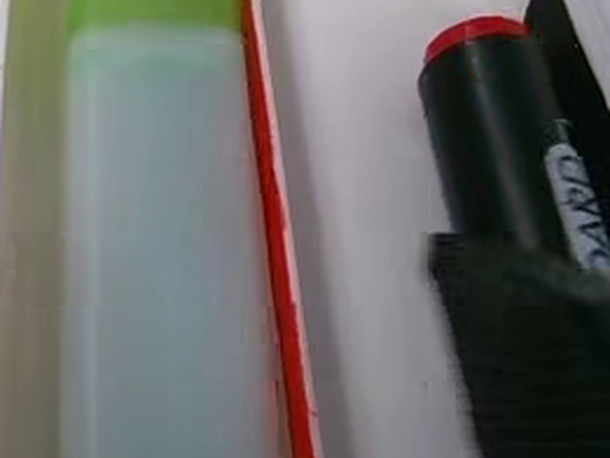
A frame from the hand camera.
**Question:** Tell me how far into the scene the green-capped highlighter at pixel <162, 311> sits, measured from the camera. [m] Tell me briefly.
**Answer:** Estimated at 0.118 meters.

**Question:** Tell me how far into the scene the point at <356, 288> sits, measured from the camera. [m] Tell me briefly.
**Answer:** Estimated at 0.144 meters.

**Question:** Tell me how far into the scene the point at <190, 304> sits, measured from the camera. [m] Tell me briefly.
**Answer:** Estimated at 0.120 meters.

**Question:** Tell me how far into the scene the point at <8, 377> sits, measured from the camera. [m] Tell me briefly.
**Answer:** Estimated at 0.122 meters.

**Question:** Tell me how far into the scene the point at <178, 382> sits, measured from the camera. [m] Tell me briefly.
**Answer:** Estimated at 0.115 meters.

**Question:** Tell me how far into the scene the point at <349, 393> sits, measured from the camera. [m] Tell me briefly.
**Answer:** Estimated at 0.135 meters.

